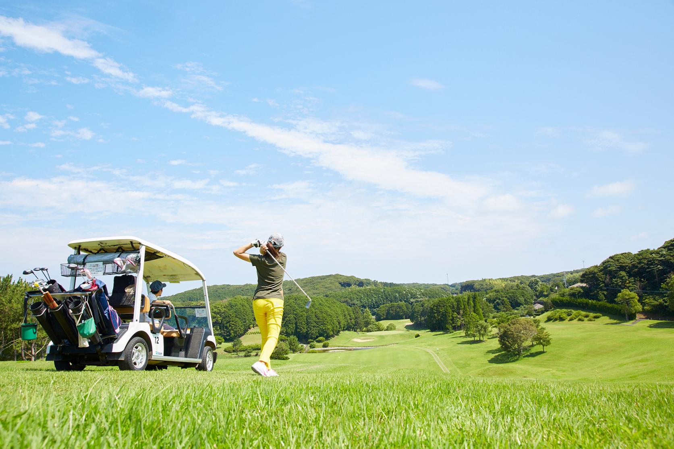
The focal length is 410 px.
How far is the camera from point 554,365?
66.0 metres

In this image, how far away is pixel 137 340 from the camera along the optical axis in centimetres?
946

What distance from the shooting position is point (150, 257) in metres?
11.3

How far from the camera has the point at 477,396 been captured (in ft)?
13.6

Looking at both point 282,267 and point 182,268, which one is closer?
point 282,267

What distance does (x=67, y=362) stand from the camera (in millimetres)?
9531

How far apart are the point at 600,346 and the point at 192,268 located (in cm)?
7705

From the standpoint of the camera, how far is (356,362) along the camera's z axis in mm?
64625

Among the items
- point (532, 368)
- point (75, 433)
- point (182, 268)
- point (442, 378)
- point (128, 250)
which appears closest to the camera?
point (75, 433)

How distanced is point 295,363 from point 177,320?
20.8 meters

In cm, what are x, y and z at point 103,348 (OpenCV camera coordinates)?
(-496, 263, 880)

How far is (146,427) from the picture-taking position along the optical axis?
6.60 feet

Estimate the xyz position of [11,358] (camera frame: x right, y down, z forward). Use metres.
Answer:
(-38.79, 15.92, 49.34)

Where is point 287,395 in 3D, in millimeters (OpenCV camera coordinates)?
(-413, 1425, 3459)

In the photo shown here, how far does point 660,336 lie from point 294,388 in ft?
287

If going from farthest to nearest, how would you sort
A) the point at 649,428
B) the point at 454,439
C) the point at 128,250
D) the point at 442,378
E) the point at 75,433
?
the point at 128,250 > the point at 442,378 > the point at 649,428 > the point at 454,439 > the point at 75,433

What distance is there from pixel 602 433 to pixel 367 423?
4.57 ft

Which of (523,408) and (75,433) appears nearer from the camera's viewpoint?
(75,433)

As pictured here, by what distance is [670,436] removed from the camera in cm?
215

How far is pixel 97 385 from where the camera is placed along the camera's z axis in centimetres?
391

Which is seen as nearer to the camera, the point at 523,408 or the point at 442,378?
the point at 523,408

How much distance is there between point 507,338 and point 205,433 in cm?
8345

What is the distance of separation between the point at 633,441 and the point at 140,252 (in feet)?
32.7
